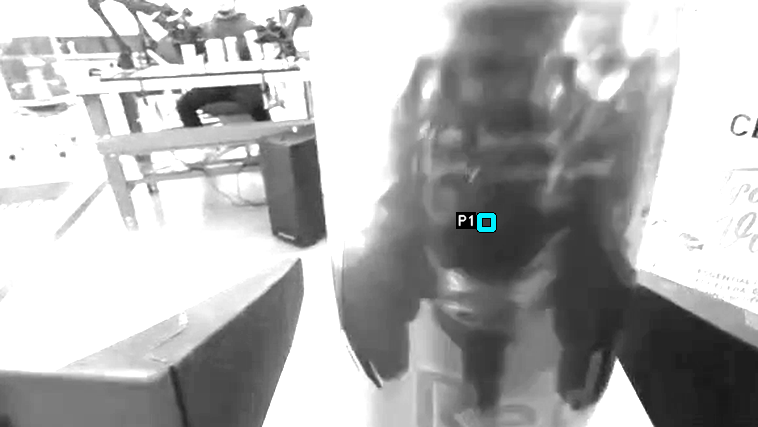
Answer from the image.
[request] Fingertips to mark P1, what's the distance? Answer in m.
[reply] 0.056
